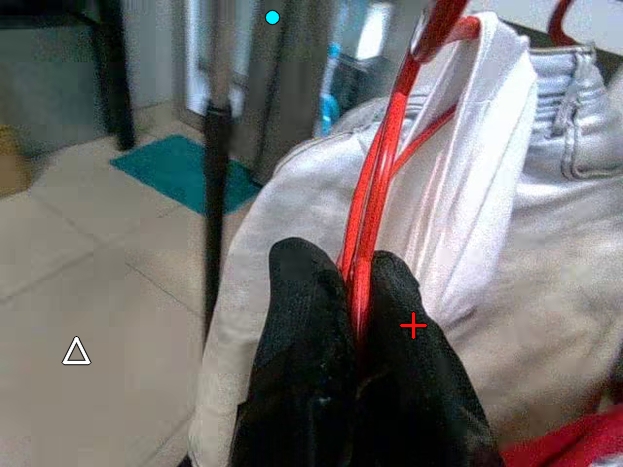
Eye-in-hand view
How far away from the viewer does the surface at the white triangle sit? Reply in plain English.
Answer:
The camera sees the surface at the white triangle at a depth of 85.0 centimetres.
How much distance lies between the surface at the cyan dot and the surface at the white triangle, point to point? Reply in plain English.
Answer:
The distance from the surface at the cyan dot to the surface at the white triangle is 90.7 centimetres.
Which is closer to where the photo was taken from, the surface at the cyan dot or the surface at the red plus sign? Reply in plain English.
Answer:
From the camera's viewpoint, the closer of the surface at the cyan dot and the surface at the red plus sign is the surface at the red plus sign.
